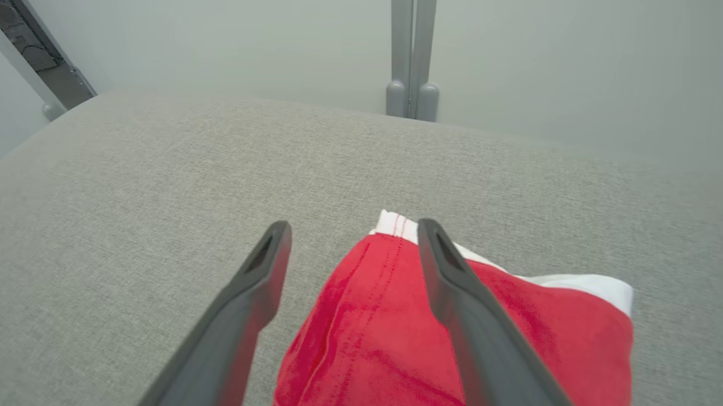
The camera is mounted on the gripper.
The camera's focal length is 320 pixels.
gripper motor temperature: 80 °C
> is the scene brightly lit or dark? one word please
bright
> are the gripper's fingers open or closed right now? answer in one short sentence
the gripper's fingers are open.
> What's the distance from my viewpoint to the garment located at (380,348)?
145mm
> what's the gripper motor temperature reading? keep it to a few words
80 °c
> Depth check: is pixel (221,167) in front of pixel (187,48) from the camera's point of view? Return a boolean.
true
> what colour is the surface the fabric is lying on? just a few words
plain grey
> Guess how far pixel (274,270) is from the lens.
85mm
